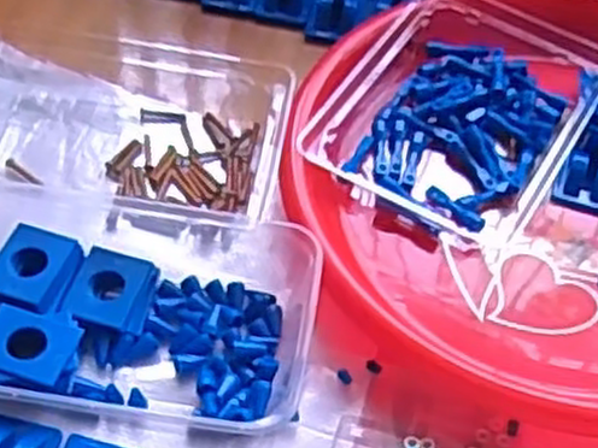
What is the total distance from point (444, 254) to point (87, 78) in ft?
0.783

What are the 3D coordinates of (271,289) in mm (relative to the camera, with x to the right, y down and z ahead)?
(-14, 33, 467)

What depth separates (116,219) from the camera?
1.610 feet

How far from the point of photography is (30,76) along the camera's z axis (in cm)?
55.8

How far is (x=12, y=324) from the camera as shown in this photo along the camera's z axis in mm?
418

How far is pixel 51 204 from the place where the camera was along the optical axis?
0.492m

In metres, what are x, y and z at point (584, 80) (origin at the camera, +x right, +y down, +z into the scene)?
(0.169, -0.084, 0.558)

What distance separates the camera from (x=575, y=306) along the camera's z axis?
0.465 m

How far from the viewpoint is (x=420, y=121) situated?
1.751ft

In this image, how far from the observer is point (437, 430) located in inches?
16.41

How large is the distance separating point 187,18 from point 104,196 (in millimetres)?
167

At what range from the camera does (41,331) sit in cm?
41.4

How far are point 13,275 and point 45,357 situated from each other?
0.050 m

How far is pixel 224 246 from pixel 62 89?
15.2cm

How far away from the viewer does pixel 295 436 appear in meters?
0.414

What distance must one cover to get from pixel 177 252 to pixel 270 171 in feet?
0.209

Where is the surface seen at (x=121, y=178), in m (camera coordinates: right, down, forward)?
(-0.097, -0.024, 0.510)
